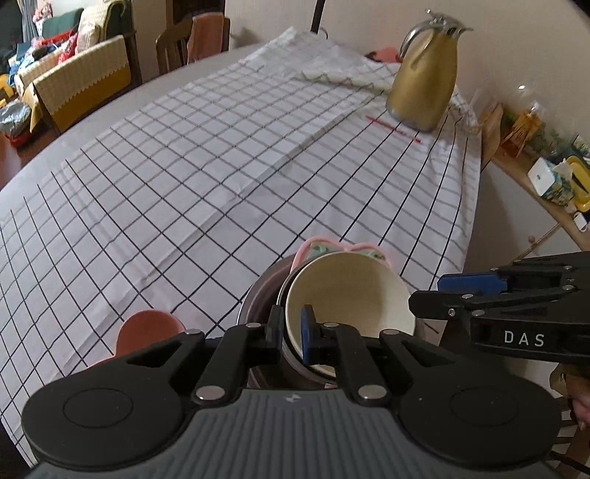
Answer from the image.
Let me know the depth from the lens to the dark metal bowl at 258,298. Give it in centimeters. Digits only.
26.4
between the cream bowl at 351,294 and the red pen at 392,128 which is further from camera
red pen
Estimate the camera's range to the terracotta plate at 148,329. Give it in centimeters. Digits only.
23.0
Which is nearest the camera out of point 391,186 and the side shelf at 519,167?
point 391,186
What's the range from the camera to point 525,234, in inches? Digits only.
22.9
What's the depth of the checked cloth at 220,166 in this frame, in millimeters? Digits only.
417
